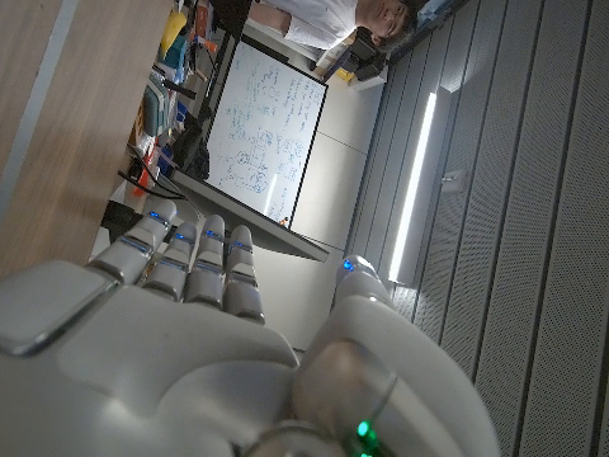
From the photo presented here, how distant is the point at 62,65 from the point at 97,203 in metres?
0.212

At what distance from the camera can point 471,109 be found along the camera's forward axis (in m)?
1.948

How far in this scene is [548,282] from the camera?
1.334 meters

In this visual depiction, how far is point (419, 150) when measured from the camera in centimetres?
199.3

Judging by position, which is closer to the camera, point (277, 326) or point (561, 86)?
point (561, 86)

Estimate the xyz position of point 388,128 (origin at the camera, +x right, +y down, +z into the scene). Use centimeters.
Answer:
(70.4, -79.8, 262.3)

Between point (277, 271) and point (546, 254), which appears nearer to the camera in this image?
point (546, 254)

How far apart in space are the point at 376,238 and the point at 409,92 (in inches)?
46.54

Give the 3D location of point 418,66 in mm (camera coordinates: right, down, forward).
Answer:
(905, -1231, 2538)

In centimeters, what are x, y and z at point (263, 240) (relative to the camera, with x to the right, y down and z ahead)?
(-9.8, 2.6, 63.6)

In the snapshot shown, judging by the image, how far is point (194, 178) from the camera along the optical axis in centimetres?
53.9

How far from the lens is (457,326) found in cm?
157.2

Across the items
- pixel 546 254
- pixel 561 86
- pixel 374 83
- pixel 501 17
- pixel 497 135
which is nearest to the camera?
pixel 546 254

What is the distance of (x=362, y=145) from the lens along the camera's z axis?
2.735 meters

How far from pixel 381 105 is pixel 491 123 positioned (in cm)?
120.2

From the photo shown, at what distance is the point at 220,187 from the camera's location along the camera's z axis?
1.949m

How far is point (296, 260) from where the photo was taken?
243.0 centimetres

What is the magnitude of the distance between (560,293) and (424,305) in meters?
0.599

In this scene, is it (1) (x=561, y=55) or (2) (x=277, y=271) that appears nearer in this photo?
(1) (x=561, y=55)

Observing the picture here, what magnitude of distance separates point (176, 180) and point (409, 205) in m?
1.670

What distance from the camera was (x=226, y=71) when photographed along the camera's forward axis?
199.3 cm

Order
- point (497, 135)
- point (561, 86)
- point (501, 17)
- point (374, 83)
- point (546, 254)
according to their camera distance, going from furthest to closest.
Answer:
point (374, 83)
point (501, 17)
point (497, 135)
point (561, 86)
point (546, 254)

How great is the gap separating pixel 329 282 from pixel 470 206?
1.204m
